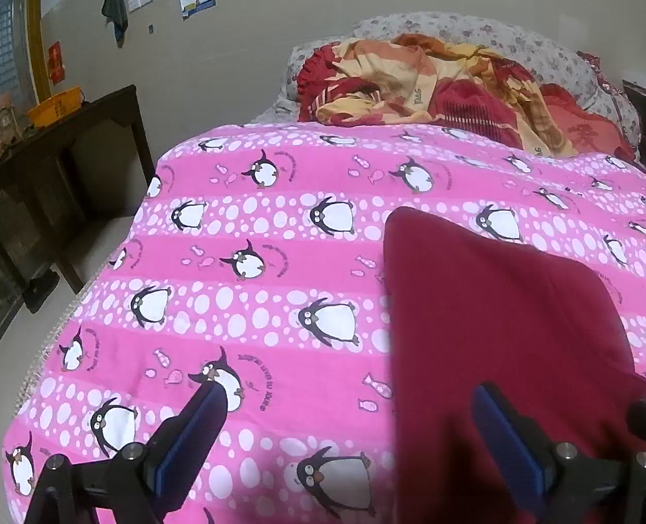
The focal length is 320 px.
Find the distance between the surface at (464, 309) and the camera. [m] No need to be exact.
The depth is 0.20 m.

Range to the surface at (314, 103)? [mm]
Somewhere near 711 mm.

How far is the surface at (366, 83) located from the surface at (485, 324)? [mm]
Roughly 657 mm in a straight line.

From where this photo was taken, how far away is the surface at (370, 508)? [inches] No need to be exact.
Depth: 6 in.

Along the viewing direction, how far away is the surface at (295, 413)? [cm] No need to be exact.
The camera is 21 cm from the surface at (295, 413).

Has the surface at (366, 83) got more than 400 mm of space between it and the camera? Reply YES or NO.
YES.

